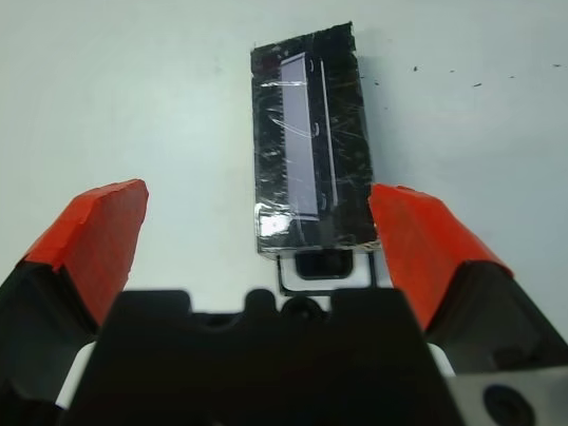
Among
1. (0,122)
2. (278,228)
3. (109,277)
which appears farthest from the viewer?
(0,122)

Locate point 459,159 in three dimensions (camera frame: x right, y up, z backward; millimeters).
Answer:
(91, 28, -174)

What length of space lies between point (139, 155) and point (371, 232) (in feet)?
0.558

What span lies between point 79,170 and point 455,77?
25.8 centimetres

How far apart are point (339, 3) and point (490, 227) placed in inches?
5.98

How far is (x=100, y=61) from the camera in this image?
236mm

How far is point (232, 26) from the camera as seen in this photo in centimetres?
21.0

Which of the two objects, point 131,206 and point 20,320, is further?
point 131,206

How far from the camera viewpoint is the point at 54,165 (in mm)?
241

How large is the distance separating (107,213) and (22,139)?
23.9cm

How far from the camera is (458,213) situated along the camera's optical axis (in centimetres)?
17.2

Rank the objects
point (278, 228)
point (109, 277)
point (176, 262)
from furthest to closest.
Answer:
point (176, 262), point (278, 228), point (109, 277)

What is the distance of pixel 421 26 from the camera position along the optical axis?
0.182m

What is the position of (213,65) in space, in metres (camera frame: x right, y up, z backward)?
(-0.047, 0.099, -0.212)

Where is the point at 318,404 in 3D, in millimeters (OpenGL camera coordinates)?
(5, -26, -42)

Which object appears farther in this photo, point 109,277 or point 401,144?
point 401,144

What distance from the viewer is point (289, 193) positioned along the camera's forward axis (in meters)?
0.156

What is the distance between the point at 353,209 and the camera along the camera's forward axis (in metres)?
0.147

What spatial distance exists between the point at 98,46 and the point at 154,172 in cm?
11.4

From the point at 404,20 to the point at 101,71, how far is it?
212 millimetres

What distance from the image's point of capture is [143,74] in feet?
0.740

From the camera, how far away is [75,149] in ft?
0.778
